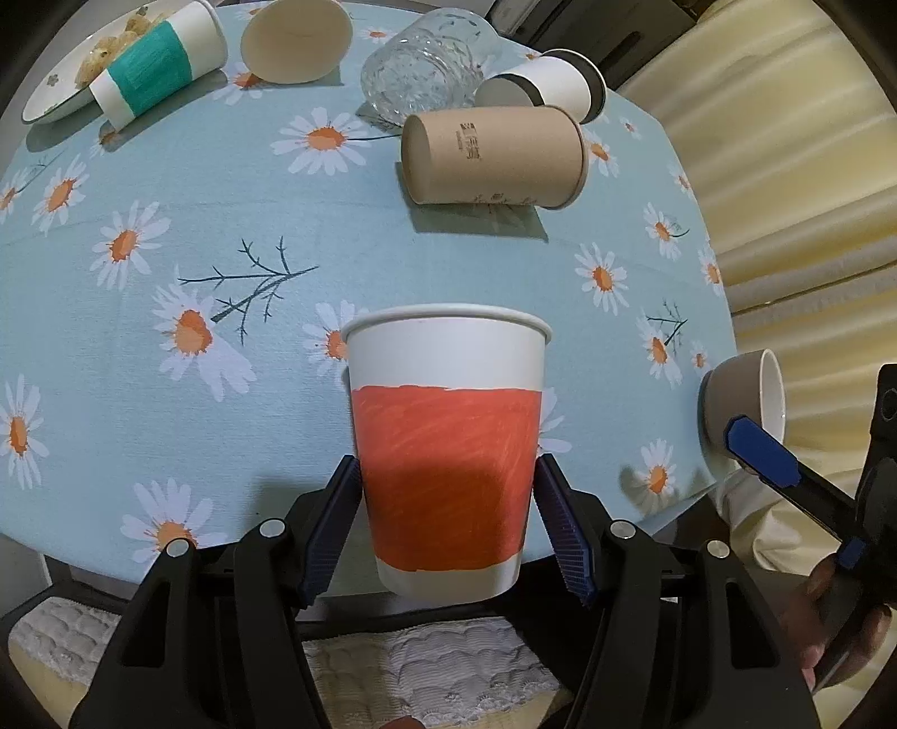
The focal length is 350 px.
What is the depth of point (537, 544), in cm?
17.7
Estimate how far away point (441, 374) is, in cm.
9.2
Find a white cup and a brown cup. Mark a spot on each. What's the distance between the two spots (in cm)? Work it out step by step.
White cup: at (447, 381), depth ≈ 9.2 cm
Brown cup: at (509, 155), depth ≈ 14.4 cm
Gap across the image ≈ 11.3 cm
Depth gap = 14.4 − 9.2 = 5.2 cm
Straight-line distance = √(gap across the image² + depth gap²) = √(11.3² + 5.2²) = 12.4 cm
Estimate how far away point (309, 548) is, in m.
0.070
